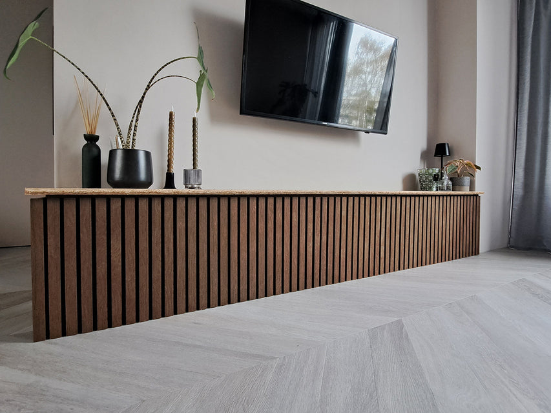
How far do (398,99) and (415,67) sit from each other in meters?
0.35

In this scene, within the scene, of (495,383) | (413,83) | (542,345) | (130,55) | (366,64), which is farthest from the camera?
(413,83)

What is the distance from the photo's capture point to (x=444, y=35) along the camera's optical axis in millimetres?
2786

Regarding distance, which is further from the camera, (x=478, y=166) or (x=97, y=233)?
(x=478, y=166)

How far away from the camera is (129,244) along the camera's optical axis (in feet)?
3.81

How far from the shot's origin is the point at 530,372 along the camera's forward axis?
82 cm

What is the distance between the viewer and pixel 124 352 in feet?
3.00

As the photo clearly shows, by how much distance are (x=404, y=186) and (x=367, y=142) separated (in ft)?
1.58

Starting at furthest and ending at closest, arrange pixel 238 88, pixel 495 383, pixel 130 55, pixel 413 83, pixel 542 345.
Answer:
pixel 413 83
pixel 238 88
pixel 130 55
pixel 542 345
pixel 495 383

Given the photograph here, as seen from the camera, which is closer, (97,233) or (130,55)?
(97,233)

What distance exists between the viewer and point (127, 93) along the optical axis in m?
1.52

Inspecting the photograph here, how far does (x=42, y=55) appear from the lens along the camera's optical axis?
113 inches

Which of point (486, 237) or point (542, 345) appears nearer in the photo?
point (542, 345)

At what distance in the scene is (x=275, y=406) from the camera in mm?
667

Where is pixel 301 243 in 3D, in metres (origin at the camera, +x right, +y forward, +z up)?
(0.12, 1.61, -0.17)

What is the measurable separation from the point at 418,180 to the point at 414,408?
84.0 inches

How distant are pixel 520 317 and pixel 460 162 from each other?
5.19 feet

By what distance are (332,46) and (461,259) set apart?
1651 mm

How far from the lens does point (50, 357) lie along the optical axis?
0.88 metres

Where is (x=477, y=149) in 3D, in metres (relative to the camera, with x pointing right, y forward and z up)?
(1.51, 2.61, 0.43)

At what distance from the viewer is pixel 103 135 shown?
57.6 inches

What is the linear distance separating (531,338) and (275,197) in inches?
39.3

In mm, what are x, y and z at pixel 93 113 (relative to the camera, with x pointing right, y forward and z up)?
(-768, 1439, 393)
